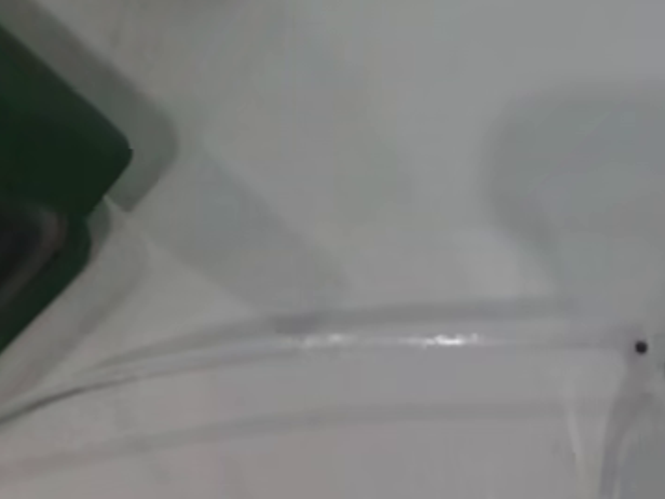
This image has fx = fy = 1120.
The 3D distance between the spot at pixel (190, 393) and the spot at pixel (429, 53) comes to 9.0 centimetres.
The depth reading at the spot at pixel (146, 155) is 24.2 centimetres.
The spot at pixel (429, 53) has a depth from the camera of 24.8 centimetres.
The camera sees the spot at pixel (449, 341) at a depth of 23.1 centimetres.
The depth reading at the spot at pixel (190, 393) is 23.0 centimetres.
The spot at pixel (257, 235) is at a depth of 23.7 centimetres.
